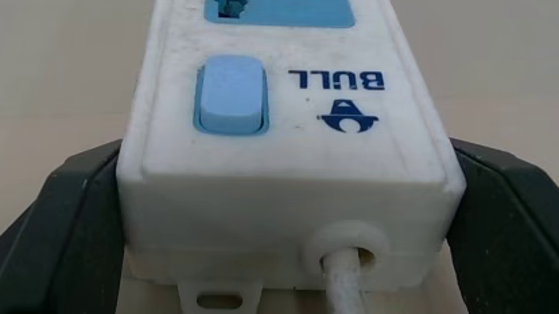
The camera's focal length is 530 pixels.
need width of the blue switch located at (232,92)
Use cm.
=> 1.2 cm
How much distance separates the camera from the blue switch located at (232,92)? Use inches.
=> 3.5 in
